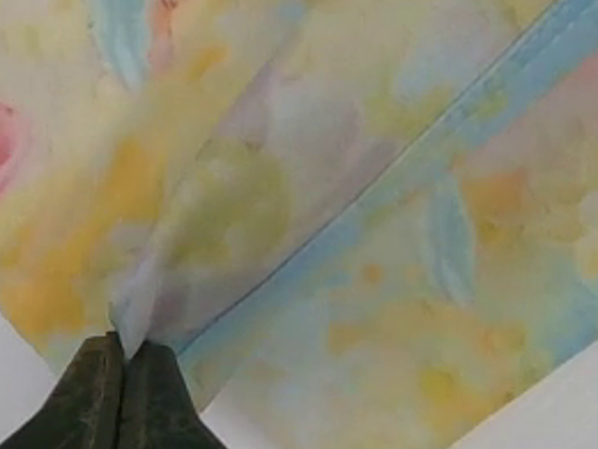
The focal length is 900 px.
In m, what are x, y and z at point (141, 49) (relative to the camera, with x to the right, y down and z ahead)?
(-0.031, -0.034, 0.175)

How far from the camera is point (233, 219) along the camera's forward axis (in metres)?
0.164

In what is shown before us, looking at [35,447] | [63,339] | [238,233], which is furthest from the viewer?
[63,339]

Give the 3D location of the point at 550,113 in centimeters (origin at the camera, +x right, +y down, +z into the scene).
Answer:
(4.8, -2.1, 18.4)

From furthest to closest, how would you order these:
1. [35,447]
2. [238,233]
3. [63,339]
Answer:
[63,339]
[238,233]
[35,447]

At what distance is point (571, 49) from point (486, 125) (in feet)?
0.067

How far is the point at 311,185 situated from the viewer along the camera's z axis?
6.78 inches

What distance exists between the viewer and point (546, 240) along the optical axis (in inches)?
7.63

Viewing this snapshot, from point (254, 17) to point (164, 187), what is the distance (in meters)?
0.037

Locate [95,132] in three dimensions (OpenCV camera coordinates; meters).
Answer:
(-0.041, -0.019, 0.179)

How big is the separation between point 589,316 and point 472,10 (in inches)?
2.85

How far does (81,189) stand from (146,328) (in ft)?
0.146

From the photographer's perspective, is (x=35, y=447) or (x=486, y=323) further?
(x=486, y=323)

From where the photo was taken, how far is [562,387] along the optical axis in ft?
0.708

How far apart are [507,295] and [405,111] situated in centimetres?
4.9

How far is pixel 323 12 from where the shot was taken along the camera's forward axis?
0.555 feet

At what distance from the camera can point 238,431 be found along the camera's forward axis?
21.3cm

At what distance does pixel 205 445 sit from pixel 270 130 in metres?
0.081

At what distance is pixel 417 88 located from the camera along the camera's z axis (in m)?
0.173

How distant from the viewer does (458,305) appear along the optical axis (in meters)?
0.196

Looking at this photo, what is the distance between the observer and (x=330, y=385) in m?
0.203

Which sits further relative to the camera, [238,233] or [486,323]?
[486,323]
